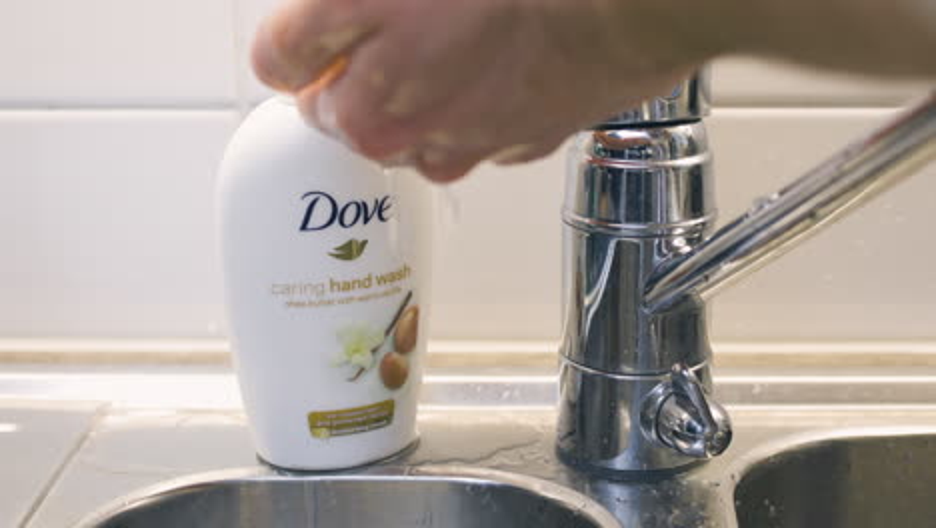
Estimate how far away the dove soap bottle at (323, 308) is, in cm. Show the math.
Endpoints: (286, 97), (286, 469)
Physical span ≈ 16.4 cm
Span in the image = 469 - 97 = 372 px
Focal length ≈ 1240 px
Distance = focal length × physical span / span in the image = 1240 × 16.4 / 372 = 54.7 cm
